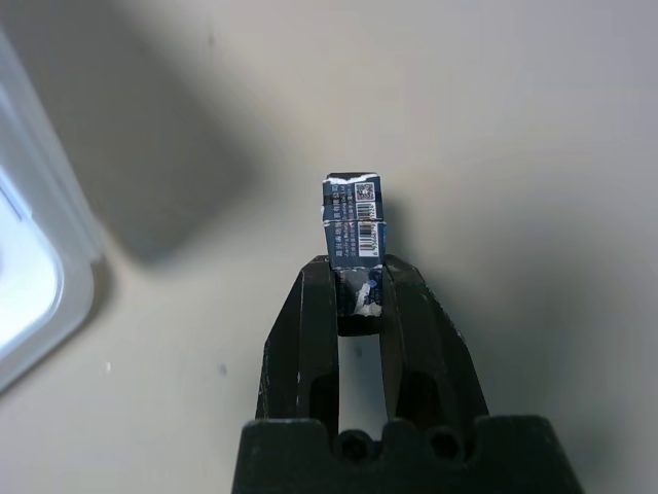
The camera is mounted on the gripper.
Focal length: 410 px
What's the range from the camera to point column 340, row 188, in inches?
The depth is 4.4 inches.
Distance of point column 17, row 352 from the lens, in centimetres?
It's about 13.1 centimetres away.
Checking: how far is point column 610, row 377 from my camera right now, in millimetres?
Around 118 millimetres.
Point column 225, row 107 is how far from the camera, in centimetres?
Estimated at 14.5 centimetres.
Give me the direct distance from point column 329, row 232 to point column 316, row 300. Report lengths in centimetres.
Around 2.3 centimetres, point to point.
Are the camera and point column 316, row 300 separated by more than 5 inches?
Nope.
